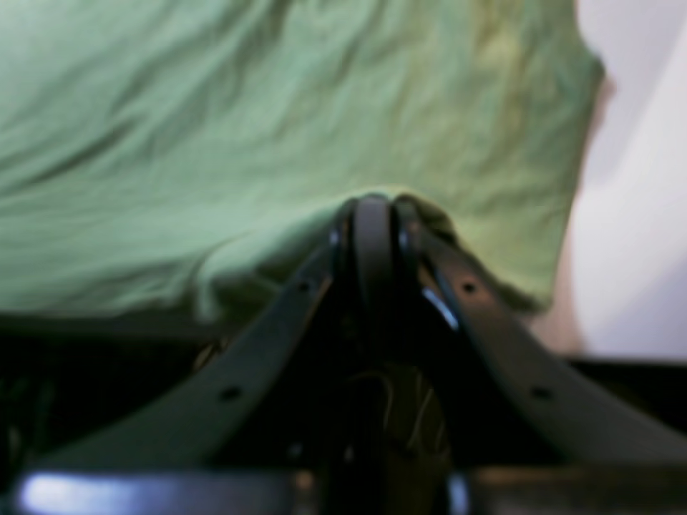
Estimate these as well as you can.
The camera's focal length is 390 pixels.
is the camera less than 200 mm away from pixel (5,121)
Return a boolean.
False

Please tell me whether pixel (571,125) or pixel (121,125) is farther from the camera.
The more distant is pixel (121,125).

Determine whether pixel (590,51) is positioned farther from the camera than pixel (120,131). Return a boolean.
False

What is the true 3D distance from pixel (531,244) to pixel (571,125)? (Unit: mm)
Around 92 mm.

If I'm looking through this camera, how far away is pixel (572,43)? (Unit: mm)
It's 261 mm away.

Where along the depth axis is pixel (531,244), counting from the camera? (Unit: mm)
I'd say 224 mm.

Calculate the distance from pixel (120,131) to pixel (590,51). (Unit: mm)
Just about 345 mm.

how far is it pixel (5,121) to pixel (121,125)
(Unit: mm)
Close to 102 mm.

